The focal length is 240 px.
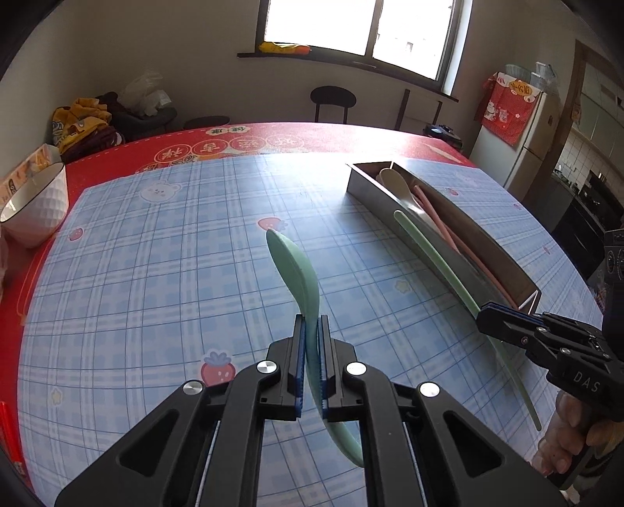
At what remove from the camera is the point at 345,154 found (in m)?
0.42

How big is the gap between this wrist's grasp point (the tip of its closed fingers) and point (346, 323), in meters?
0.06

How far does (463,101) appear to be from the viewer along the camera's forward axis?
50.83 inches

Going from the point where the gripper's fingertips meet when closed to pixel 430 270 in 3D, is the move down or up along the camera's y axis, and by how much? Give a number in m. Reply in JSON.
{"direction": "up", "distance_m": 0.022}

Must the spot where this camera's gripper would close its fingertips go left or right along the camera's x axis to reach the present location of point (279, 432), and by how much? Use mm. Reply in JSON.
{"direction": "left", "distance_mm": 19}

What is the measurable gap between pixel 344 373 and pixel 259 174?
30.7 centimetres

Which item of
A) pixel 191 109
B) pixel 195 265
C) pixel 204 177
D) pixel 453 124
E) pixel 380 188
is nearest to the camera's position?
pixel 195 265

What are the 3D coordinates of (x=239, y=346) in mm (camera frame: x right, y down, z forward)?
(-50, 62, 158)

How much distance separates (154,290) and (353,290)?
176 mm

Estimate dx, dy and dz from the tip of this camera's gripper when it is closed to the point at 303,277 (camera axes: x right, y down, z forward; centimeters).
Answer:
(-0.4, -2.5, 0.3)

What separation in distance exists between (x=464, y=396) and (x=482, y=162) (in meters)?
2.02

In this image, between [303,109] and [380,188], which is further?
[303,109]

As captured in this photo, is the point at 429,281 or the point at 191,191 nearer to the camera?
the point at 429,281

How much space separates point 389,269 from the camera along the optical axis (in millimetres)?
229

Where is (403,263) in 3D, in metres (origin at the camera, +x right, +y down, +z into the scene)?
(0.098, 0.004, 0.238)

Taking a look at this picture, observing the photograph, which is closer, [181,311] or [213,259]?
[181,311]

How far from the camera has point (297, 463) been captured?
0.11 metres

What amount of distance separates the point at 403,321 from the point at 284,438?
0.438 ft

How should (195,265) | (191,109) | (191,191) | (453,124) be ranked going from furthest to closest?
(453,124) > (191,109) > (191,191) > (195,265)

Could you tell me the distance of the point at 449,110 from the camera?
1.34m

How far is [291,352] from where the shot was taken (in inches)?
3.55

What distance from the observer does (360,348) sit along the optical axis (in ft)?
0.56

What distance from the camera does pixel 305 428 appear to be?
0.410 feet

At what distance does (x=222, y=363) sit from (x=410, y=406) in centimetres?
12.8

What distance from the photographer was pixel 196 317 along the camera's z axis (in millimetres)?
168

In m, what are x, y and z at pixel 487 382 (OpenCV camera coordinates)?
(0.159, 0.110, 0.151)

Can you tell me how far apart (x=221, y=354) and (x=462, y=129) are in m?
2.23
